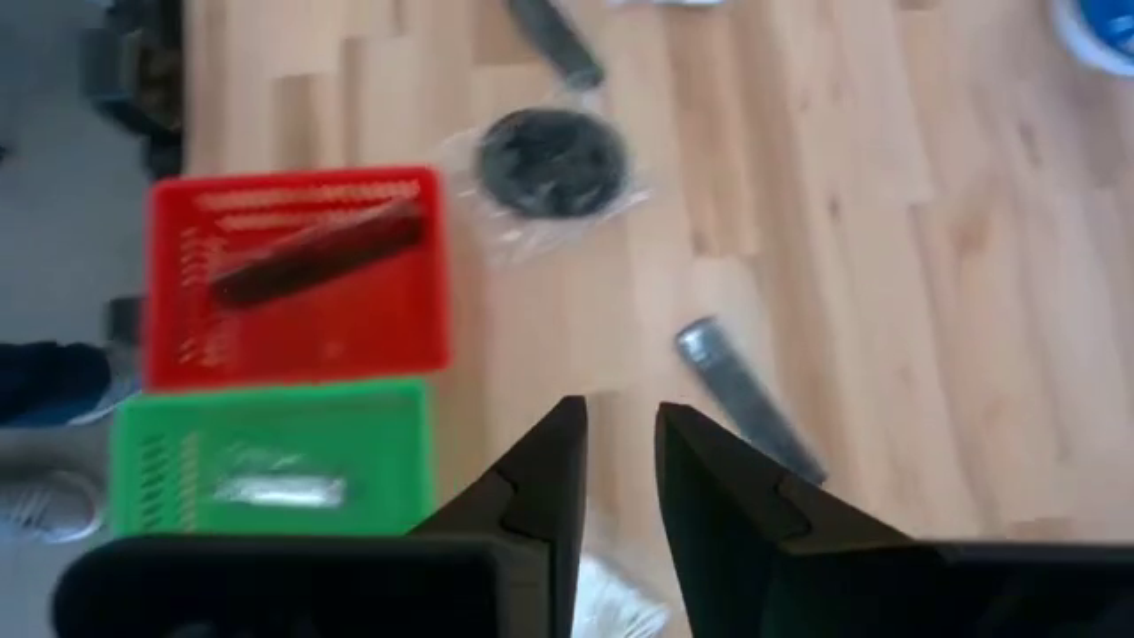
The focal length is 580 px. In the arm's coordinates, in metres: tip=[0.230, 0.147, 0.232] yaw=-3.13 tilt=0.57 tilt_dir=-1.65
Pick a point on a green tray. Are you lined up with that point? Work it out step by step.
Green tray: pixel (344, 431)
Going straight down, the gripper lands at: (562, 434)
Offset right in the image ≈ -0.129 m
Offset up in the image ≈ 0.001 m
Image right, in the arm's axes = (cos(yaw), sin(yaw)) = (cos(-3.13), sin(-3.13)) = (-1.000, -0.012)
Image up, in the arm's axes = (-sin(yaw), cos(yaw)) = (0.012, -1.000)
Move = offset right × image right + offset up × image up = -0.129 × (-1.000, -0.012) + 0.001 × (0.012, -1.000) = (0.129, 0.001) m
Goal = tip + move = (0.230, 0.147) + (0.129, 0.001) = (0.359, 0.148) m
Distance to move = √(0.129² + 0.001²) = 0.129 m
Lined up (within 0.02 m)? 0.129 ≥ 0.02, so no
